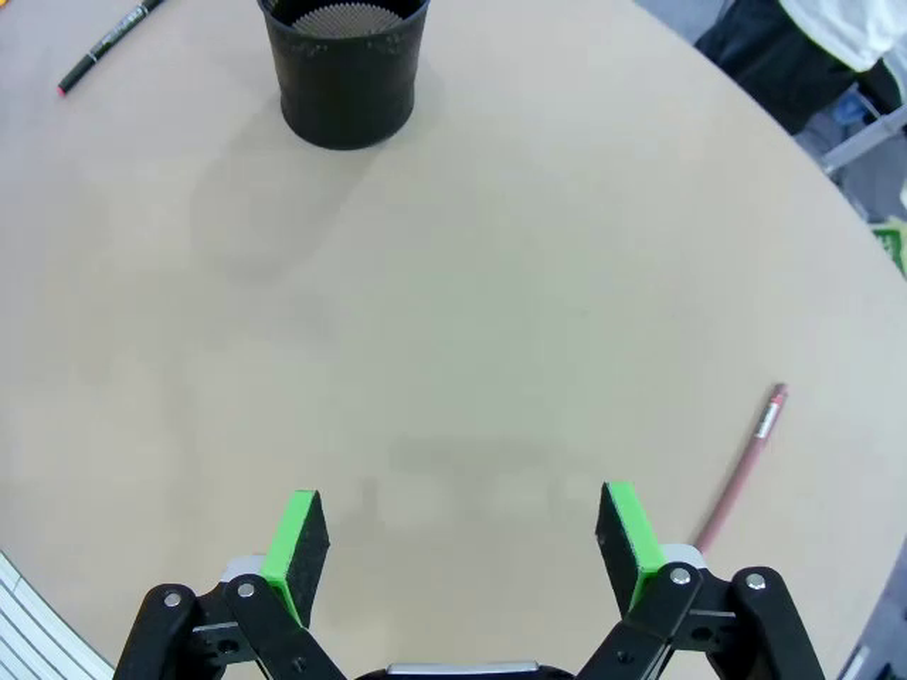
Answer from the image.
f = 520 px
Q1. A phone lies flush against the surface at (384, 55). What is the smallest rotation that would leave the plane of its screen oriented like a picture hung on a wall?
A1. About 4 deg.

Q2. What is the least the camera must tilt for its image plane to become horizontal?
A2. About 13 deg.

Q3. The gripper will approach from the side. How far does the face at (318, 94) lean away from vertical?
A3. About 1 deg.

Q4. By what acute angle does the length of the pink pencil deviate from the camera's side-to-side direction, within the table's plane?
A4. About 53 deg.

